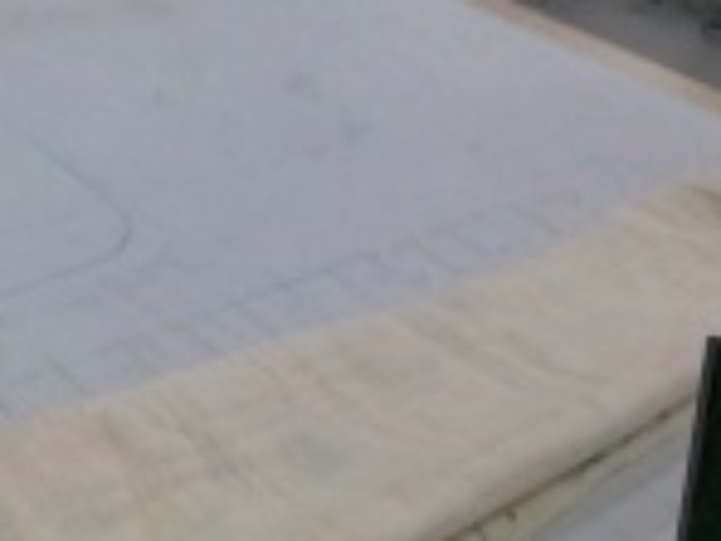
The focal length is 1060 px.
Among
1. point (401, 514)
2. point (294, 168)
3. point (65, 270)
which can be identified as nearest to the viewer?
point (401, 514)

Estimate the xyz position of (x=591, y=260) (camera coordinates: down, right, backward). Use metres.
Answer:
(-0.002, 0.068, -0.333)

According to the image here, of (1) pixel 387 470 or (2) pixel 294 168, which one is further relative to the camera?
(2) pixel 294 168

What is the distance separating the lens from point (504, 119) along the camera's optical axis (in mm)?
464

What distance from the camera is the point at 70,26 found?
43.9cm

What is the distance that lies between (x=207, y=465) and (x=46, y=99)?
211mm

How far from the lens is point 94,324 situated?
266 millimetres

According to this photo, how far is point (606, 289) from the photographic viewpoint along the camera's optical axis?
1.042 ft

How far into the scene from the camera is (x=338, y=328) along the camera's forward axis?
0.26 meters

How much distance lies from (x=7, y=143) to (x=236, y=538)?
0.20m

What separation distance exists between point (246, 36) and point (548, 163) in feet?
0.48

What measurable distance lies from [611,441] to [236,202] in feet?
0.48

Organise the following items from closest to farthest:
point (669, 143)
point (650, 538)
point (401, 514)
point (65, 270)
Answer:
point (401, 514), point (650, 538), point (65, 270), point (669, 143)

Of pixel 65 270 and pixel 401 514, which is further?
pixel 65 270

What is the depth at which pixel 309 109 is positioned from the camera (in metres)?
0.42

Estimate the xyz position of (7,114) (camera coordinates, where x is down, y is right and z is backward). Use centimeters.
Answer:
(-5.4, -12.2, -35.5)

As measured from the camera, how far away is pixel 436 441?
231 millimetres

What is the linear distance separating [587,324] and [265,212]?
0.351ft

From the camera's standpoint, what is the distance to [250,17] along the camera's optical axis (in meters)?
0.50

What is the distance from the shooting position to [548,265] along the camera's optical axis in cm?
32.1

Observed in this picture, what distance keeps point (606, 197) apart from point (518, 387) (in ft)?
0.58

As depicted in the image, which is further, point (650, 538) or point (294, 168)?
point (294, 168)

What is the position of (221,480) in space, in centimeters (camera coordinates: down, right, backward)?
(4.1, -2.7, -20.4)
